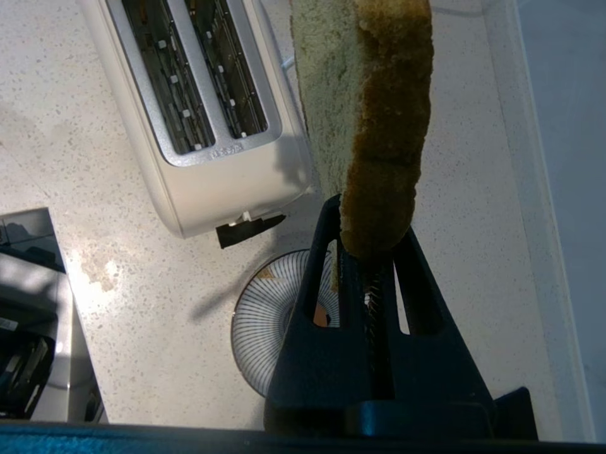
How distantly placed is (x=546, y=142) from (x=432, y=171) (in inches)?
6.61

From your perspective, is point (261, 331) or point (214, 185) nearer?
point (214, 185)

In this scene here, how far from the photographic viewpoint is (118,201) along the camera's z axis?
43.9 centimetres

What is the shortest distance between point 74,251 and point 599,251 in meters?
0.631

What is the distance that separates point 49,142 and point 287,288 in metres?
0.293

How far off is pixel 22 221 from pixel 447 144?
0.518 meters

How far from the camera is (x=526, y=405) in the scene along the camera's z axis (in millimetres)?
583

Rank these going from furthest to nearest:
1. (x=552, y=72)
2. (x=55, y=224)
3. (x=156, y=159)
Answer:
(x=552, y=72) > (x=55, y=224) > (x=156, y=159)

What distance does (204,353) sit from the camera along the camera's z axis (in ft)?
1.520

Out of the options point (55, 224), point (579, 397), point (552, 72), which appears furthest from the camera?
point (579, 397)

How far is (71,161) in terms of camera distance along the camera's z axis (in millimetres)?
427

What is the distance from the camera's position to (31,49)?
41.6 cm

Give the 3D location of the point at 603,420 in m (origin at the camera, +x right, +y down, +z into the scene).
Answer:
(0.427, 0.276, 0.551)

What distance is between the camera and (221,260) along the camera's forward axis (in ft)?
1.537

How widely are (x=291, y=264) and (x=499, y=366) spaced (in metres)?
0.358

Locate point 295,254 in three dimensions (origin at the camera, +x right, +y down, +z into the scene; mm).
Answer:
(-8, 32, 472)

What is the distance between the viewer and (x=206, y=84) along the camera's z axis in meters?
0.307

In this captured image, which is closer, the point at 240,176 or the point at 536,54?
the point at 240,176

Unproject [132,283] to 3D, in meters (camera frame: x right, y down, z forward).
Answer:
(-0.183, 0.060, 0.442)

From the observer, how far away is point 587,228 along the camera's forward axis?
20.60 inches

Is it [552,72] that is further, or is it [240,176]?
[552,72]

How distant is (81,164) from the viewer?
0.429 m

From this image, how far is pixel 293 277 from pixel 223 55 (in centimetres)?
25.7
